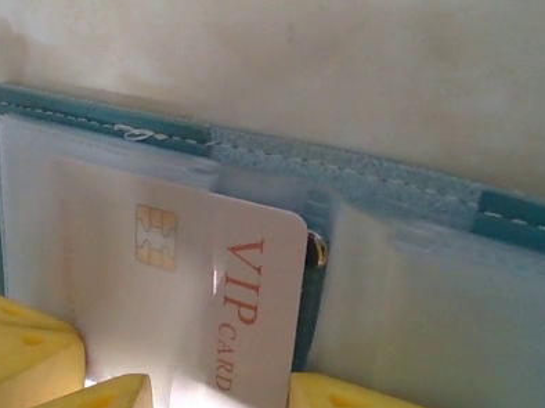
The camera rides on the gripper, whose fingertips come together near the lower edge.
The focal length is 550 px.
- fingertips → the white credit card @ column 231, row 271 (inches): 1
